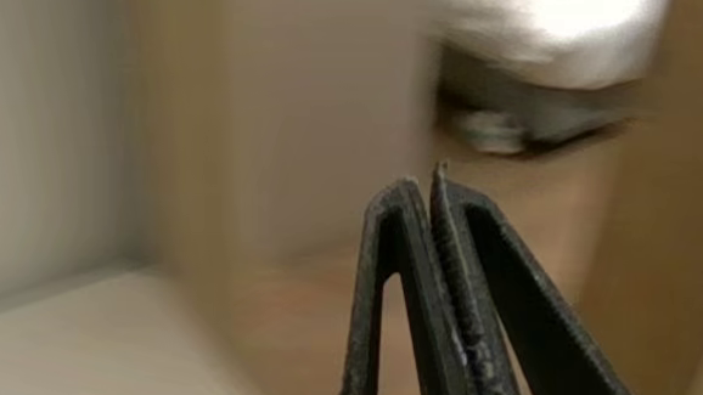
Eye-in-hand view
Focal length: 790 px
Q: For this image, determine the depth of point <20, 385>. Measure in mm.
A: 415
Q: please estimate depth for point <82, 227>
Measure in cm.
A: 52.2
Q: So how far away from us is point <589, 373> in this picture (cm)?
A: 8.9
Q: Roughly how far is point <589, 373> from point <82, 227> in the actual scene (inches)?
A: 19.0
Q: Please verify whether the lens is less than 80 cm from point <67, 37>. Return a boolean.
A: True
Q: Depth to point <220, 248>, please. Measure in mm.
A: 514
